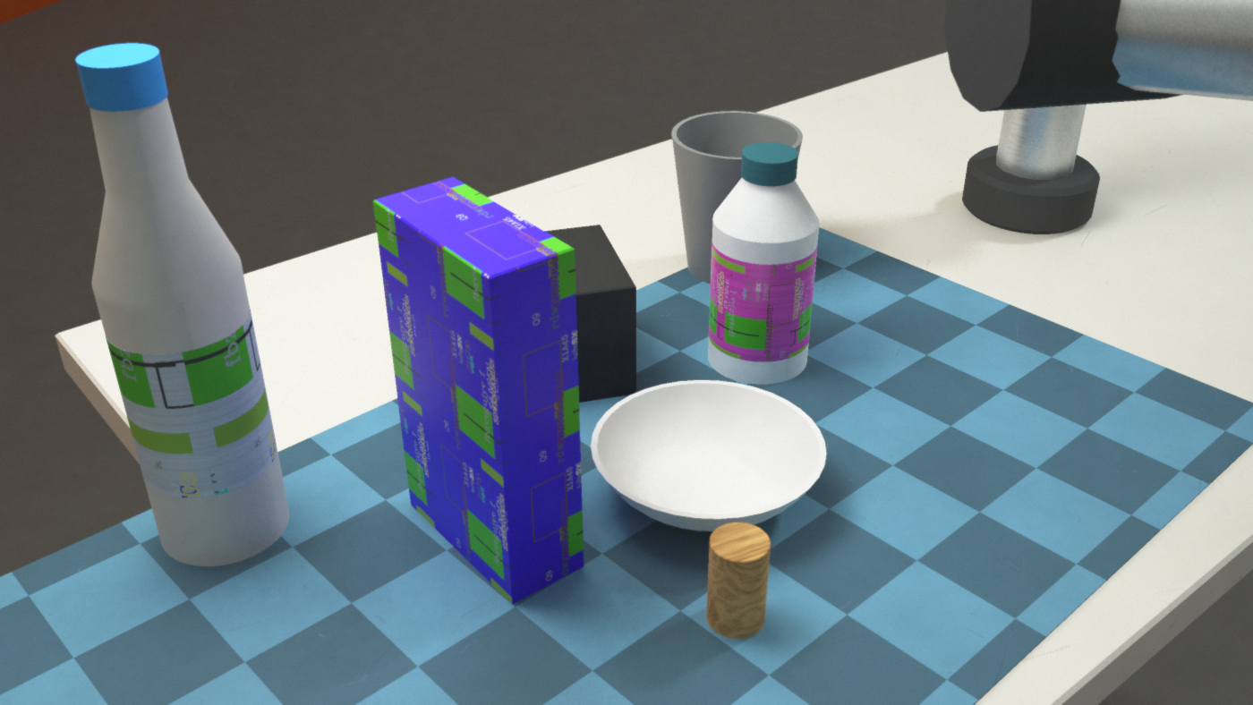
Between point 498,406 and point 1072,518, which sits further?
point 1072,518

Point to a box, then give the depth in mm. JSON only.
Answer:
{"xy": [486, 380], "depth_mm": 475}

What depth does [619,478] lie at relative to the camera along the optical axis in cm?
58.6

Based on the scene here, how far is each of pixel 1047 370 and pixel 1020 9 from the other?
1.065 ft

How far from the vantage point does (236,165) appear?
9.891ft

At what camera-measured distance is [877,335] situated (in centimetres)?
72.9

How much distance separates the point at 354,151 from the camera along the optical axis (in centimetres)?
309.3

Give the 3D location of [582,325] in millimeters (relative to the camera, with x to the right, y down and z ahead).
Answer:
(-24, -15, 641)

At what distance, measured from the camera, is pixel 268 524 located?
22.05 inches

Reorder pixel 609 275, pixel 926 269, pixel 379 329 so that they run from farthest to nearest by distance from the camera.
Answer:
1. pixel 926 269
2. pixel 379 329
3. pixel 609 275

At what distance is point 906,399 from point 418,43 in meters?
3.47

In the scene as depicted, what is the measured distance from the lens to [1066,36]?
415mm

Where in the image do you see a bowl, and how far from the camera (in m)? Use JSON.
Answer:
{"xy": [708, 453], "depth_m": 0.620}

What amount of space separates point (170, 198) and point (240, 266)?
0.04m

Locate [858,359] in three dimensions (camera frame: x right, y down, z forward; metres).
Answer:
(0.137, 0.004, 0.706)

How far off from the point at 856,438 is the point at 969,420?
0.219 ft

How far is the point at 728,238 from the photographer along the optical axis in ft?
2.12

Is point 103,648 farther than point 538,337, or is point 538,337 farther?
point 103,648

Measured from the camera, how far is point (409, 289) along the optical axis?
0.51 meters
